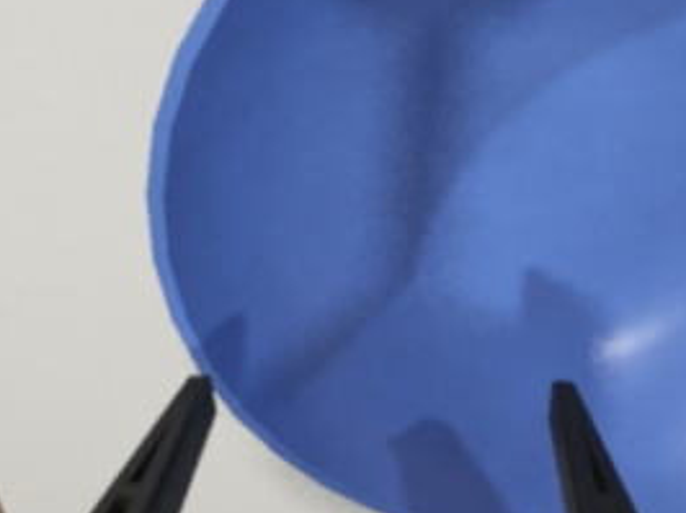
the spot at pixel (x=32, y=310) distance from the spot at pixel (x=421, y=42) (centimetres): 12.5
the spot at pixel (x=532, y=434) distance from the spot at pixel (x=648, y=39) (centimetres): 9.8
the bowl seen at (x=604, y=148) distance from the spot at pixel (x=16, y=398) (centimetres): 17.3
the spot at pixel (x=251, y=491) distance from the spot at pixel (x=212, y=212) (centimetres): 11.7
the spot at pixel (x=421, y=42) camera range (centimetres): 14.3
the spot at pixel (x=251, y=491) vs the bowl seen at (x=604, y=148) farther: spot at pixel (x=251, y=491)
